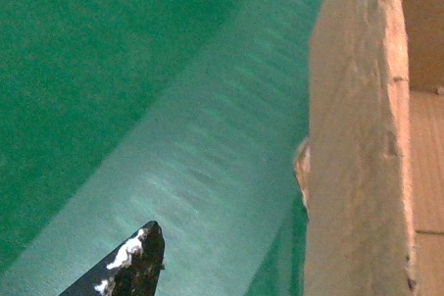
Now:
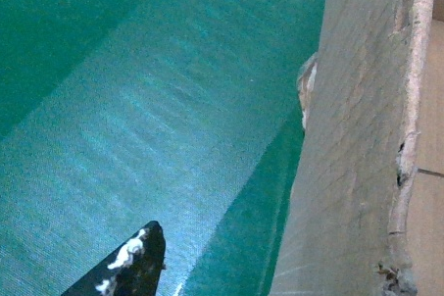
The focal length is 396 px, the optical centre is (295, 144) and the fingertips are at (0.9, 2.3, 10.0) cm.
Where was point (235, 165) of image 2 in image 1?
[255, 238]
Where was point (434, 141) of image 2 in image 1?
[423, 202]
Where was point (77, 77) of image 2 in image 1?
[109, 167]
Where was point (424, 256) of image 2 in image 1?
out of view
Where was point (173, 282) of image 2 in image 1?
out of view
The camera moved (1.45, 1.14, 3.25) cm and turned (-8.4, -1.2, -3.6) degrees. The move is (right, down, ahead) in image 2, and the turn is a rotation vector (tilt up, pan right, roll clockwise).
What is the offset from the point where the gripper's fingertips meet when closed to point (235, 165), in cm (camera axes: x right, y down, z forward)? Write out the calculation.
Same point in image 1: (255, 238)
Lens distortion: small
Corrected for the turn = (255, 238) rotated by (8.4, 1.2, 3.6) degrees = (260, 176)
Parallax in x = 260 - 235 = 25 px
Pixels from centre = 260 - 295 = -35 px
Depth = (focal length * move right - pixels from centre * move ahead) / parallax = (396 * 1.45 - (-35) * 3.25) / 25 = (574.2 - (-113.75)) / 25 = 687.95 / 25 = 27.5 cm
Right of the camera = (x - centre x) * depth / focal length = (235 - 295) * 27.5 / 396 = -4.2 cm
Down from the camera = (y - centre y) * depth / focal length = (165 - 144) * 27.5 / 396 = 1.5 cm
From the fingertips = (right, down, depth) - fingertips = (-4.2, 1.5, 27.5) - (0.9, 2.3, 10.0) = (-5.1, -0.8, 17.5) cm
Between the fingers? no
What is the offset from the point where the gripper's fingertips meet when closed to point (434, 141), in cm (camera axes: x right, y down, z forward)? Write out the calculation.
Same point in image 1: (423, 202)
Lens distortion: too large to triangulate
Depth ≈ 28.8 cm
Right of the camera = (x - centre x) * depth / focal length = (434 - 295) * 28.8 / 396 = 10.1 cm
Down from the camera = (y - centre y) * depth / focal length = (141 - 144) * 28.8 / 396 = -0.2 cm
From the fingertips = (right, down, depth) - fingertips = (10.1, -0.2, 28.8) - (0.9, 2.3, 10.0) = (9.2, -2.5, 18.8) cm
Between the fingers? no
